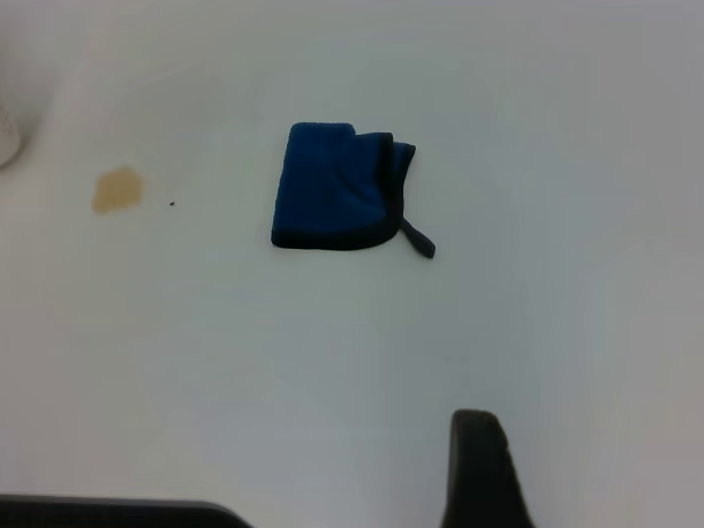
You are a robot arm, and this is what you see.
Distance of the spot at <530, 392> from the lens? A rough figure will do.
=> 49 cm
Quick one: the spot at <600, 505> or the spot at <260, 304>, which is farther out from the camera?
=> The spot at <260, 304>
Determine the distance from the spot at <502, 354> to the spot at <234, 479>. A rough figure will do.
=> 21 cm
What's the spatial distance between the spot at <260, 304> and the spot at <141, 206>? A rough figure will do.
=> 14 cm
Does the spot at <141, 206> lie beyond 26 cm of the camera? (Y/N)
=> Y
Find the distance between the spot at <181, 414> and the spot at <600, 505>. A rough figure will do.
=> 28 cm
